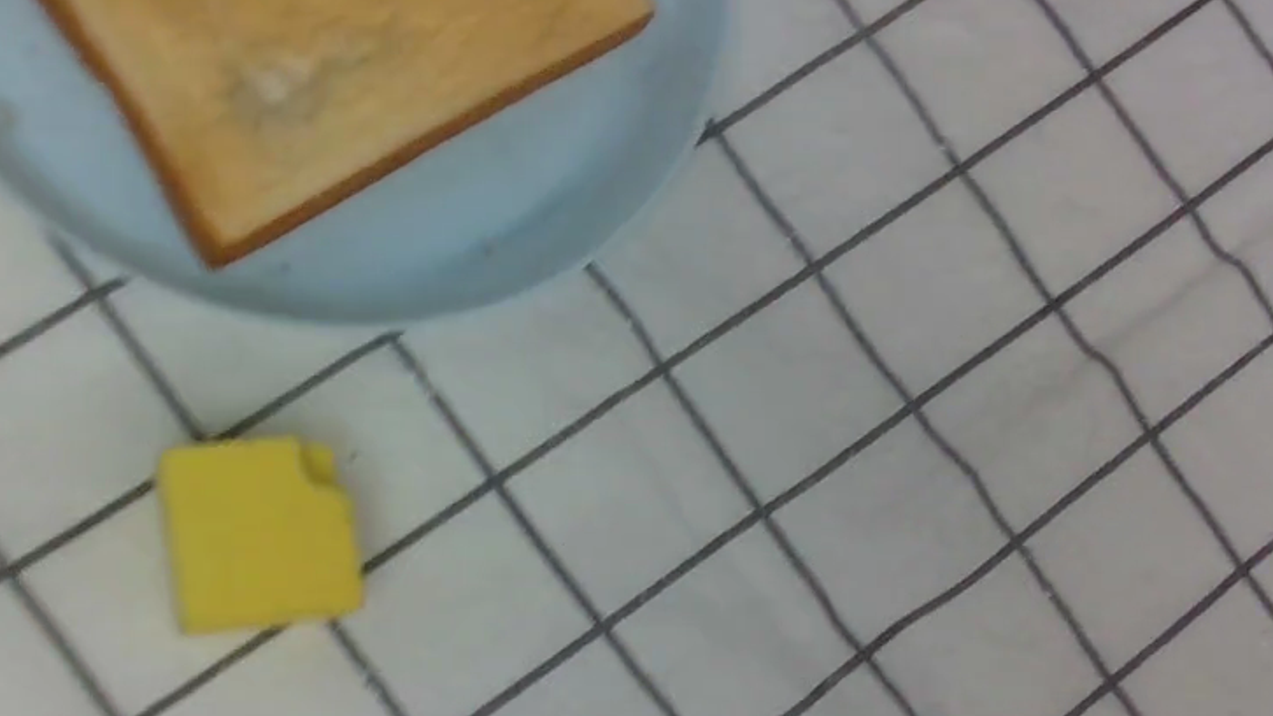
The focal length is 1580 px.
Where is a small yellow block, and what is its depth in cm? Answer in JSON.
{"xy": [258, 536], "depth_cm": 29.5}
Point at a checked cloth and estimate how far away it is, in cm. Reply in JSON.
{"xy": [533, 708], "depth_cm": 33.5}
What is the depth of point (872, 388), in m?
0.37
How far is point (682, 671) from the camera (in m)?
0.34
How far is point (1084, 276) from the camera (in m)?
0.39
